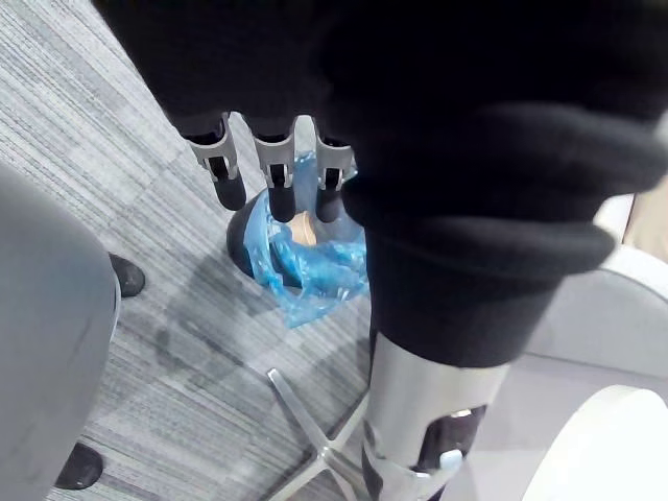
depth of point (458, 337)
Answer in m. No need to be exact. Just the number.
0.06
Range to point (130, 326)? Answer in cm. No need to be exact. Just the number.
55
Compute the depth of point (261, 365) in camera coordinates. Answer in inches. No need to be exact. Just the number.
27
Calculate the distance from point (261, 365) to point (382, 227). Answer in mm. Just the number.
682
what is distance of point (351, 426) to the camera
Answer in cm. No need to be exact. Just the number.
75
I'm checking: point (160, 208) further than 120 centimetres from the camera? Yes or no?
no
